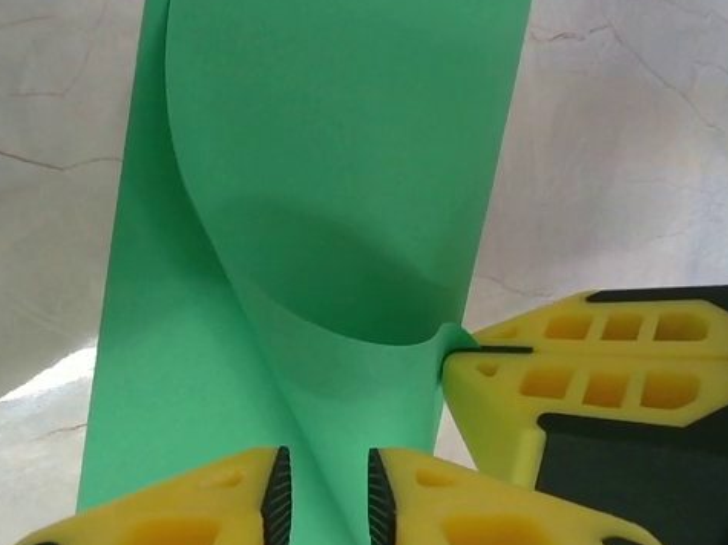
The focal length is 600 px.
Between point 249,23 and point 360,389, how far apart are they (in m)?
0.090

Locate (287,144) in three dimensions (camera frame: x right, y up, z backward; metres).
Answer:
(-0.016, 0.026, -0.123)

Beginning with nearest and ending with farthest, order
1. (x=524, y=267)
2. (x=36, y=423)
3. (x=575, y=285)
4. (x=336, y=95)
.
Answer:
(x=36, y=423) < (x=336, y=95) < (x=524, y=267) < (x=575, y=285)

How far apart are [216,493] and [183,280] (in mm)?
53

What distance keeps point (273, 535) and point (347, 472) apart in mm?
84

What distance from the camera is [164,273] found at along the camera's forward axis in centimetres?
11.3

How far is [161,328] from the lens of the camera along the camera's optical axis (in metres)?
0.116

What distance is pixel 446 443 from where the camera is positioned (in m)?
0.190

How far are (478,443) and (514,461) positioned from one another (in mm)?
16

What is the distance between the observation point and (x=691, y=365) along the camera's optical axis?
0.122m

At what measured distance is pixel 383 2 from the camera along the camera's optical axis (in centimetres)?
12.6

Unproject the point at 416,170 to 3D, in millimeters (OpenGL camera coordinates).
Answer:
(12, 25, -147)

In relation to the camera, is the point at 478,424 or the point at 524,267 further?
the point at 524,267

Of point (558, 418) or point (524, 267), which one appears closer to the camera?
point (558, 418)

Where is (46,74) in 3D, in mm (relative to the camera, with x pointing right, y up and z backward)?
(-50, 31, -90)

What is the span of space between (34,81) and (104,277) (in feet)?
0.116

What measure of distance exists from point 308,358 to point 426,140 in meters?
0.060

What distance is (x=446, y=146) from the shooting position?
151 millimetres

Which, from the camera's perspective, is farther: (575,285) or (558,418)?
(575,285)

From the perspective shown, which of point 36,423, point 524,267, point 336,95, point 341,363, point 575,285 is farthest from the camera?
point 575,285

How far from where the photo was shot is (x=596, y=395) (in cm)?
12.9

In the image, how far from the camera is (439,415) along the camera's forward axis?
0.171 m

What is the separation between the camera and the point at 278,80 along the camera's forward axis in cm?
11.7
